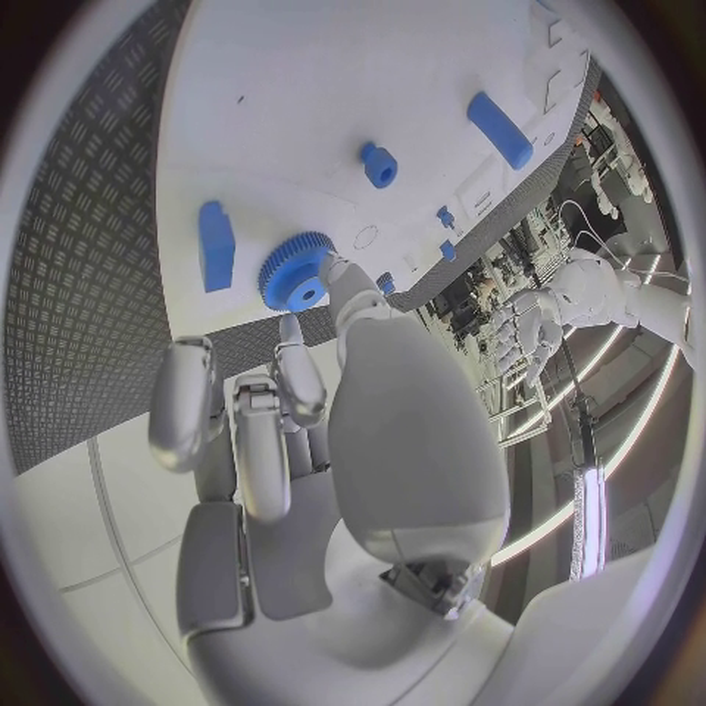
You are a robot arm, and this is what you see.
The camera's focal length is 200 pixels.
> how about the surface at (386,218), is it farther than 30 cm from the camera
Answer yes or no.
no
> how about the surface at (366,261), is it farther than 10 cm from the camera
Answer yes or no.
yes
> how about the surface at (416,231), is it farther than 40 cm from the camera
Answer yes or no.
no
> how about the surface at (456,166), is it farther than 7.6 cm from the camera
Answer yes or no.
yes
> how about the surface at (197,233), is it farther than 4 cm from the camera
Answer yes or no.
yes
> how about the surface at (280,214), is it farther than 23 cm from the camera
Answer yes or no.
no
